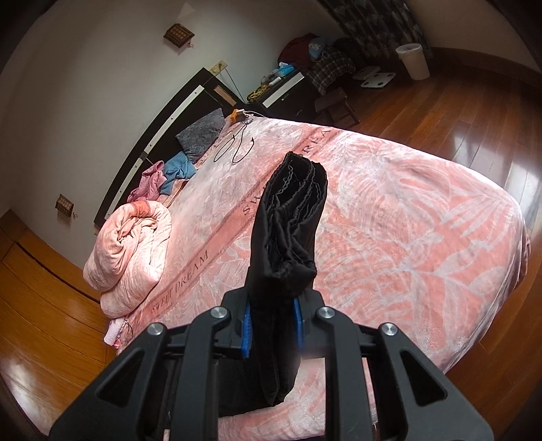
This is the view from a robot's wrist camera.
**Tell me the distance between the camera and the bed at x=407, y=217. In cm, please. Answer in a sentence.**
I'd say 27.7 cm.

**Which is farther from the spot the photo was taken from, the surface at x=298, y=52 or the surface at x=241, y=153? Answer in a sentence.**
The surface at x=298, y=52 sits farther back.

**The surface at x=136, y=183 or the surface at x=302, y=152: which one is nearer the camera? Answer in a sentence.**
The closer one is the surface at x=302, y=152.

**Range to the surface at x=210, y=242? In cm, please. Tell me briefly.**
66.0 cm from the camera.

